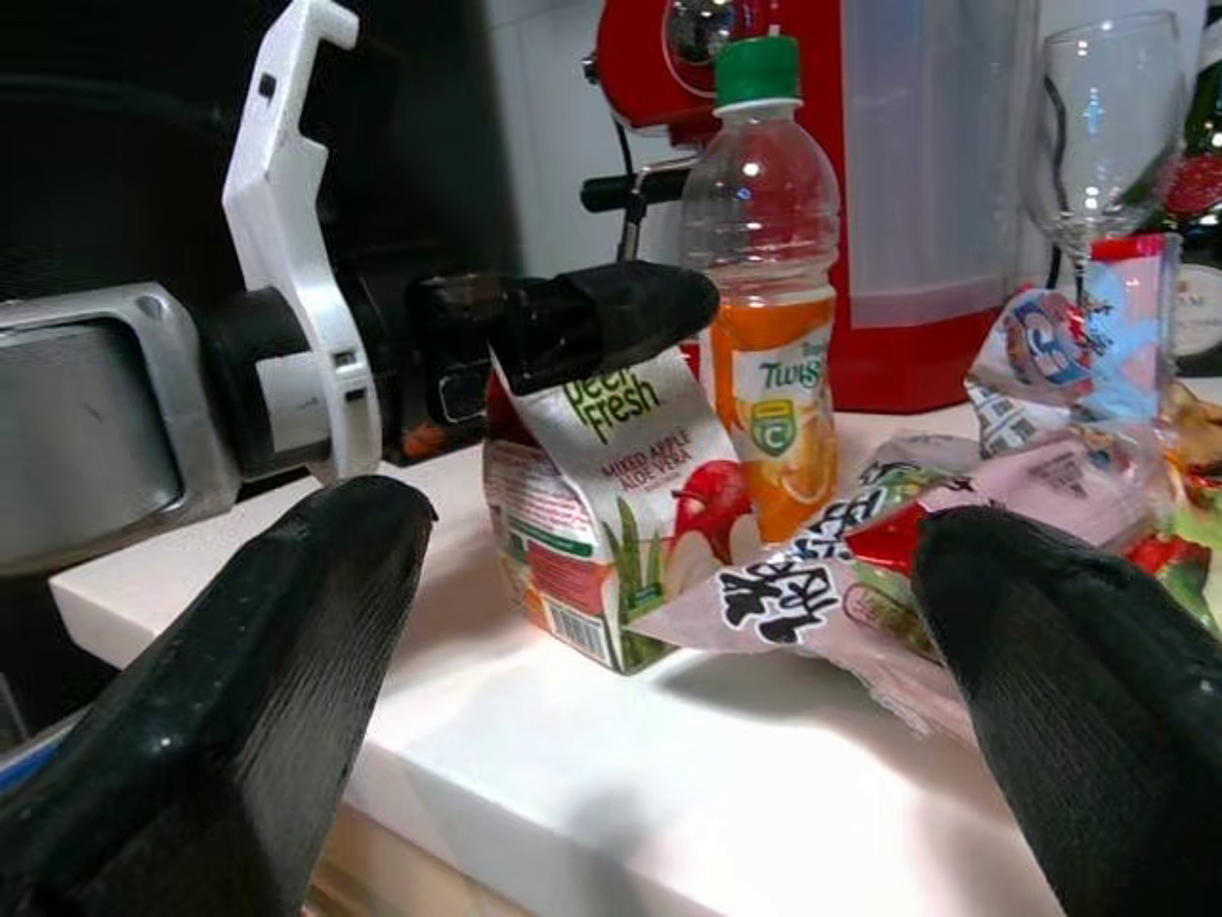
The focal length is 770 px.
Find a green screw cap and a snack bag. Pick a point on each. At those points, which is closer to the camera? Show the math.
Green screw cap: pixel (757, 67), depth: about 25.8 cm
Snack bag: pixel (613, 472), depth: about 23.3 cm
Depths: 23.3 < 25.8
Answer: snack bag
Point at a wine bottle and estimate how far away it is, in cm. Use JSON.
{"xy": [1190, 214], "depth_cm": 41.1}
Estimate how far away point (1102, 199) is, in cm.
45.0
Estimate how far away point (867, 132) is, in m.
0.41
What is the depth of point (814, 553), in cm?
22.5
